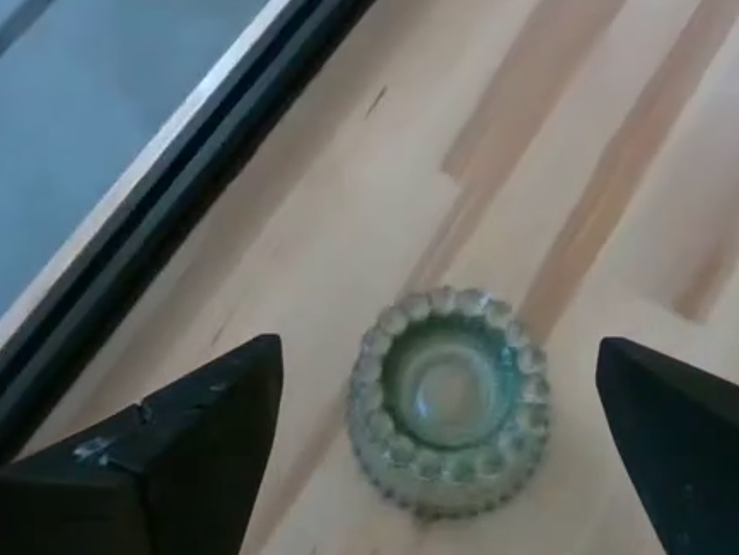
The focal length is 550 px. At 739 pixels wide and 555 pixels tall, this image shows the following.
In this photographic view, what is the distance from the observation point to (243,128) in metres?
0.226

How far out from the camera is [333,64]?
24.2cm

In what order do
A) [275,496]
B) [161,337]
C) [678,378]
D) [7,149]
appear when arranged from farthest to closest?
[7,149] > [161,337] > [275,496] > [678,378]

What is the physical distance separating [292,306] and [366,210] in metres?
0.047

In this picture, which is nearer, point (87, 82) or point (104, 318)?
point (104, 318)

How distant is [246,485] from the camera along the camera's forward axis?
89 mm

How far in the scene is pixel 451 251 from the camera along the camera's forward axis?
0.685ft

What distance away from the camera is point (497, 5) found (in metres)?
0.243

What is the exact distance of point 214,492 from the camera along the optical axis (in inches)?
3.04

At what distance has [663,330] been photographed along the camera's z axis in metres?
0.191

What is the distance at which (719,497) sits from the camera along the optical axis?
71 millimetres

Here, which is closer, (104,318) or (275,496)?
(275,496)

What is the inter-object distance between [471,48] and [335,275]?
11.7cm

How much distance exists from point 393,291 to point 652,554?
0.397 ft

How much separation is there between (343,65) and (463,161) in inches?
2.74

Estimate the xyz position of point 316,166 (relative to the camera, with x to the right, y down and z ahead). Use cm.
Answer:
(-2.1, -4.5, 22.7)

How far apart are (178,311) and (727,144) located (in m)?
0.223

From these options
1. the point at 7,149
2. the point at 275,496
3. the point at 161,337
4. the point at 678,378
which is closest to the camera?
the point at 678,378

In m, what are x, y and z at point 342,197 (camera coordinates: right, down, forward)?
(-0.011, -0.032, 0.221)

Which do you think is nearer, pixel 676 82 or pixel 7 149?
pixel 676 82

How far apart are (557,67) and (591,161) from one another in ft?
0.152

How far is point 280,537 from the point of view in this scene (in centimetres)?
18.7

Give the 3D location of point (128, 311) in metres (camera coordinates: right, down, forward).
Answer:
(-0.093, 0.013, 0.218)
